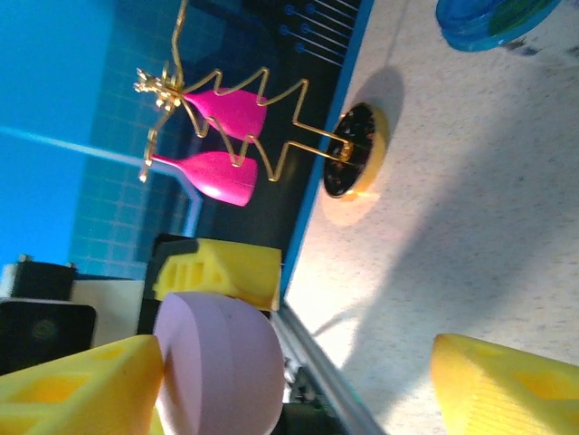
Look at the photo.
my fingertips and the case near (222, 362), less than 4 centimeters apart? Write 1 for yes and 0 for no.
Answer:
1
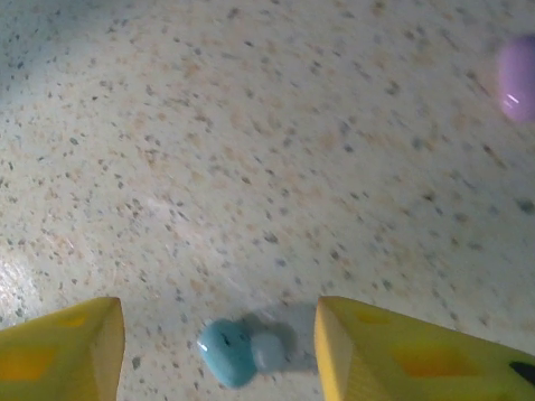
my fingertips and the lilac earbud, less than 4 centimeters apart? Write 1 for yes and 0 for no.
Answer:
0
